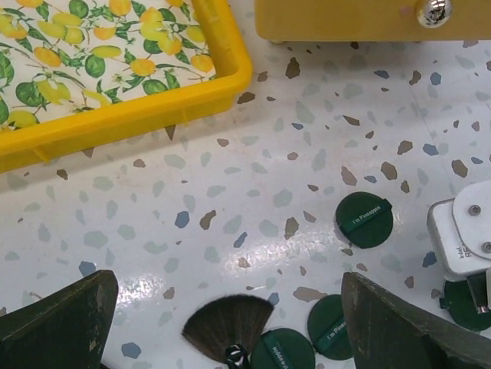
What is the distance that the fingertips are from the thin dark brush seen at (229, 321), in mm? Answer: Approximately 172 mm
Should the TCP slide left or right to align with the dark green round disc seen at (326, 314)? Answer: Right
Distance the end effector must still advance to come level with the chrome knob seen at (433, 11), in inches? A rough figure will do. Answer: Approximately 7 in
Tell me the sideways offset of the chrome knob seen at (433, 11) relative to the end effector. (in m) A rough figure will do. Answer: Right by 0.13 m
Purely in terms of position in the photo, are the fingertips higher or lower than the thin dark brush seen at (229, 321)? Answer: Higher
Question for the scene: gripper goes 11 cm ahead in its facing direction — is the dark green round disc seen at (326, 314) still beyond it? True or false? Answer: False
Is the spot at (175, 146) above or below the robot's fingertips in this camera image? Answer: Above
